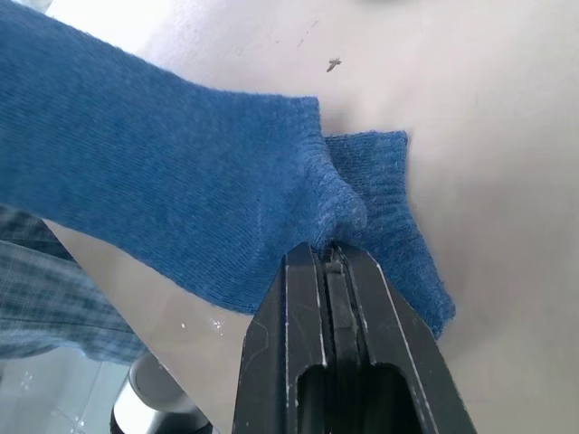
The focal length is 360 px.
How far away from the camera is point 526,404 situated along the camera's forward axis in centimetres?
10.2

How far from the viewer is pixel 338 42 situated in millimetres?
184

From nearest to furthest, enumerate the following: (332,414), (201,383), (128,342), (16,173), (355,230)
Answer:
(332,414)
(355,230)
(16,173)
(201,383)
(128,342)

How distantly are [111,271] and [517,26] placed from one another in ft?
0.80

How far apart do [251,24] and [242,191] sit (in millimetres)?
155

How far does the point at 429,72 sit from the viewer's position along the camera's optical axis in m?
0.15

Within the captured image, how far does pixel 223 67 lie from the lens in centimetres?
22.9

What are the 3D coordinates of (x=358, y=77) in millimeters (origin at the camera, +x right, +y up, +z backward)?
(35, 67, -170)

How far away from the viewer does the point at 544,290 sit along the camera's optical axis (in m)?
0.11

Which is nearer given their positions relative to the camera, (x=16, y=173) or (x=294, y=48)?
(x=16, y=173)

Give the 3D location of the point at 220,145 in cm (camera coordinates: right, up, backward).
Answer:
(-2.3, 2.6, -12.7)

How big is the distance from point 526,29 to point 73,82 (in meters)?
0.17

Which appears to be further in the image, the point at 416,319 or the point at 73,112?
the point at 73,112

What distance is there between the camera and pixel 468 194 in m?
0.13

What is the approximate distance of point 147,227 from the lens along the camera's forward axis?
124 mm

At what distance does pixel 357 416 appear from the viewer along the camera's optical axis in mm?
60

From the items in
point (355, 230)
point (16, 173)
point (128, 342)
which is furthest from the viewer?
point (128, 342)

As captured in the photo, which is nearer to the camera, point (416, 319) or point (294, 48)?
point (416, 319)

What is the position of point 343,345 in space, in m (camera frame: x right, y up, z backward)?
(0.010, -0.022, -0.060)

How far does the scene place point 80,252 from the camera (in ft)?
0.81

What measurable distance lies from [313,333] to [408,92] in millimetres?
128

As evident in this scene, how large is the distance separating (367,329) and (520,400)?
0.255ft

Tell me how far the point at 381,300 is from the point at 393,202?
6.8 cm
